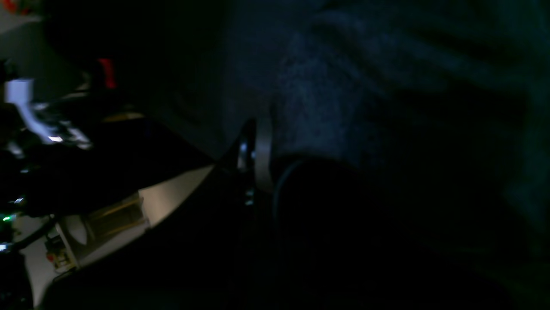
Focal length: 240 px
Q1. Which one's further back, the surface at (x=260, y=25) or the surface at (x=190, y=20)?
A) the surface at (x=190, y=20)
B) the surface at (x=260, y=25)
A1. A)

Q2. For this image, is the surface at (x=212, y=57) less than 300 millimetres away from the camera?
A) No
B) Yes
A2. B)

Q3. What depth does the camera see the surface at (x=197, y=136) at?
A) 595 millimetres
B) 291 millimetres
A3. B)

